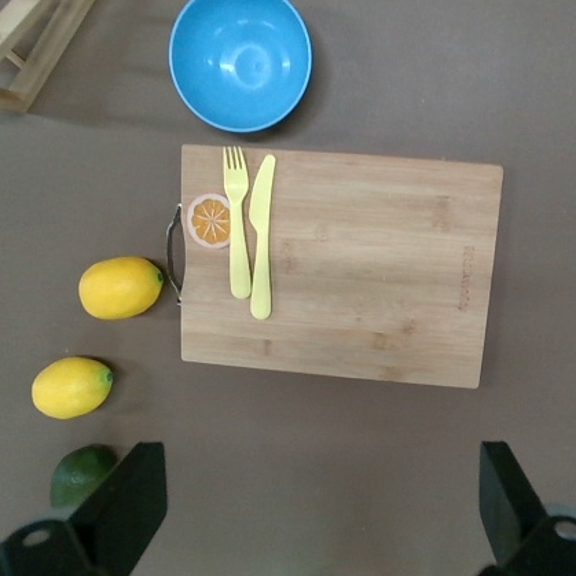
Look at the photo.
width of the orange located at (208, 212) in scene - 0.04 m
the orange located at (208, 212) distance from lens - 0.55 m
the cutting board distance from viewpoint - 0.55 m
